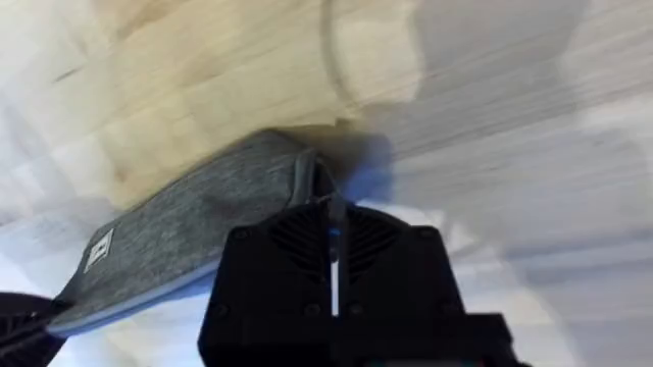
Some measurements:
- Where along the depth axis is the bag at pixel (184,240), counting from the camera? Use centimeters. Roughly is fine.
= 23
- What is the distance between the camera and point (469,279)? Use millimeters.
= 266
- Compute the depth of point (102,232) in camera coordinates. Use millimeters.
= 303
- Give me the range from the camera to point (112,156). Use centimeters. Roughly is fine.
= 30
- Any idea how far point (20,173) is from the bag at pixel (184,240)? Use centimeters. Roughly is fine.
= 23
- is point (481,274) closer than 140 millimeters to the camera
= no
